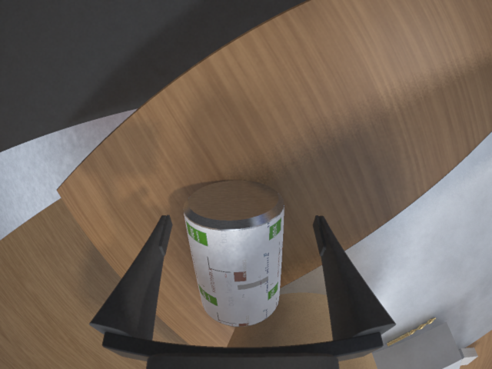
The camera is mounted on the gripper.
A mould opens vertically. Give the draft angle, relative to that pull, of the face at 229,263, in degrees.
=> about 86 deg
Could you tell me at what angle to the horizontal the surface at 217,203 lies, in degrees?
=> about 90 deg
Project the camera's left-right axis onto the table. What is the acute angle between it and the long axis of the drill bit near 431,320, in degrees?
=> about 45 deg
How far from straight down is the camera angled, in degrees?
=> about 25 deg
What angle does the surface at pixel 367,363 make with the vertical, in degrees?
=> about 8 deg
